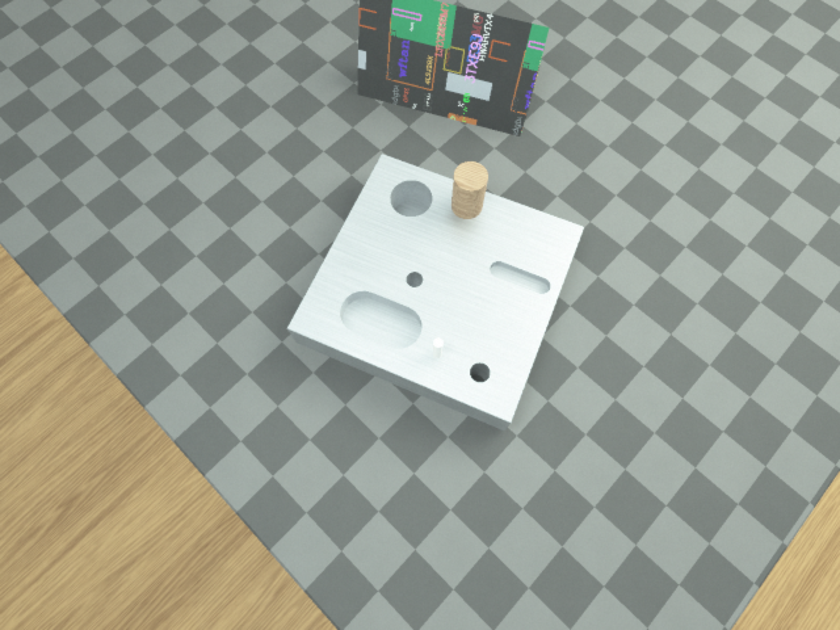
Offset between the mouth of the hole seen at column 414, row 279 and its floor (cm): 2 centimetres
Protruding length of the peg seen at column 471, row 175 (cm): 4 centimetres
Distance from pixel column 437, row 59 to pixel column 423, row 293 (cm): 21 centimetres
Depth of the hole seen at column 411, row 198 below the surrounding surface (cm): 3 centimetres
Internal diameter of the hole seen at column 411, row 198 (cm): 3 centimetres
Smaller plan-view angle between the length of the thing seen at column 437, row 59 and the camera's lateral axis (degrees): 18°
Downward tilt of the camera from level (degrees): 69°
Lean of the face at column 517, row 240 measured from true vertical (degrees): 90°
